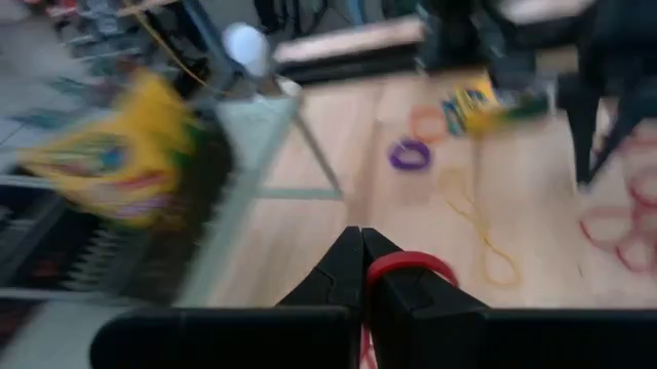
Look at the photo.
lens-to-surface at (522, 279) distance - 286 millimeters
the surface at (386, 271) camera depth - 75 millimeters
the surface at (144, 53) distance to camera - 2440 millimeters
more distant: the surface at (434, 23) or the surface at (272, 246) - the surface at (434, 23)
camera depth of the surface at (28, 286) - 213 millimeters
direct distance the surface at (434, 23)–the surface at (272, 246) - 442 millimeters
